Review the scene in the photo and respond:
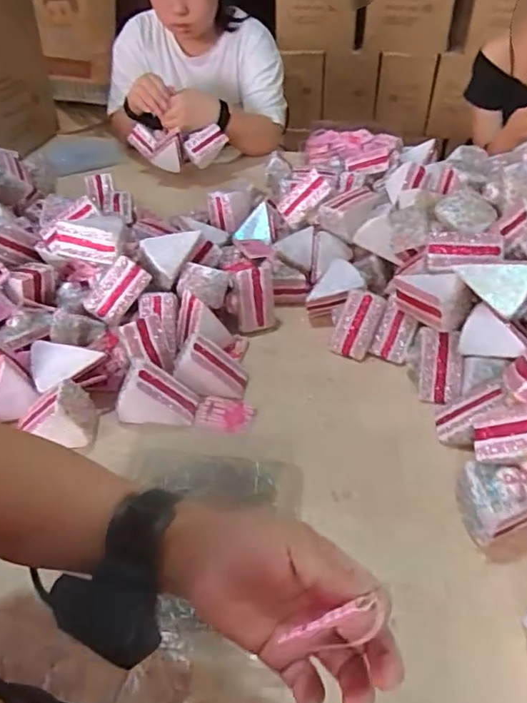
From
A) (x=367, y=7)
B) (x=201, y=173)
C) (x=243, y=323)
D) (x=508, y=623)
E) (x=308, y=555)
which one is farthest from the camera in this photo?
(x=367, y=7)

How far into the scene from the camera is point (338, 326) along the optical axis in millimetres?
777

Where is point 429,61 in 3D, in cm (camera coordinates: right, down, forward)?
(70.9, -124.0, 229.5)

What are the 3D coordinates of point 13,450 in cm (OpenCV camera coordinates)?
(-17.3, 6.9, 38.0)

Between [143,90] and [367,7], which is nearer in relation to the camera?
[143,90]

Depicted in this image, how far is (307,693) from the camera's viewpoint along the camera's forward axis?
318 mm

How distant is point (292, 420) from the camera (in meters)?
0.679

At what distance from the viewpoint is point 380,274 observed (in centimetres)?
85.4

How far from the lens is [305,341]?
2.617 feet

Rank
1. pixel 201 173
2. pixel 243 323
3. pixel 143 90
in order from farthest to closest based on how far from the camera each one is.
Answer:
pixel 201 173
pixel 143 90
pixel 243 323

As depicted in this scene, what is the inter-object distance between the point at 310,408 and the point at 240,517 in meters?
0.363

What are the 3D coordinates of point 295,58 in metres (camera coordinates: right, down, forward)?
(0.147, -1.351, 2.466)

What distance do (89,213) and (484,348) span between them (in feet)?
1.948

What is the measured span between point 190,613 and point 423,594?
8.33 inches

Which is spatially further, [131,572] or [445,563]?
[445,563]

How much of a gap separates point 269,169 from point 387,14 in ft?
5.179

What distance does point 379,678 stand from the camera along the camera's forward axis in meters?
0.302

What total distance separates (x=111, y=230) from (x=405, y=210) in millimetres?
425

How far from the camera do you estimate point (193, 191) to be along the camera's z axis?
4.056 ft

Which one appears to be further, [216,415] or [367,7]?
[367,7]

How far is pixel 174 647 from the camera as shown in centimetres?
47.7

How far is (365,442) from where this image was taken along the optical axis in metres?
0.651

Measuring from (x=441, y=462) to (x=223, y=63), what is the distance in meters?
1.217
